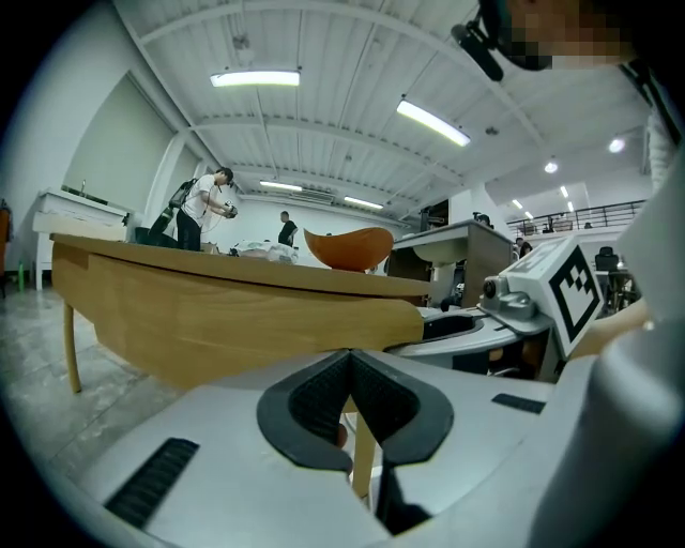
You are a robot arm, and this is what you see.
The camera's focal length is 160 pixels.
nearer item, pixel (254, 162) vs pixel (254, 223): pixel (254, 162)
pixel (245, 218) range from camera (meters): 4.35
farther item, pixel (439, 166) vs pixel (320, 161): pixel (320, 161)
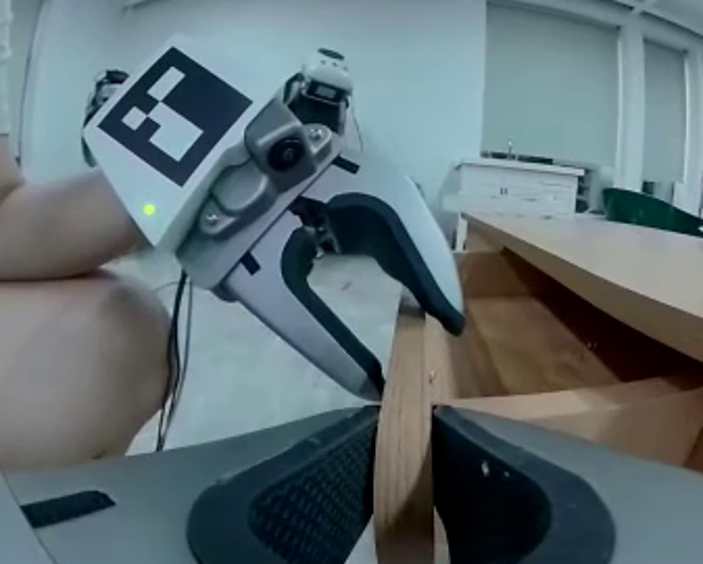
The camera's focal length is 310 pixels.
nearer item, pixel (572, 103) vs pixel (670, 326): pixel (670, 326)
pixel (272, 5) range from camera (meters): 2.50
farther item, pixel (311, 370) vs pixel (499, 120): pixel (499, 120)
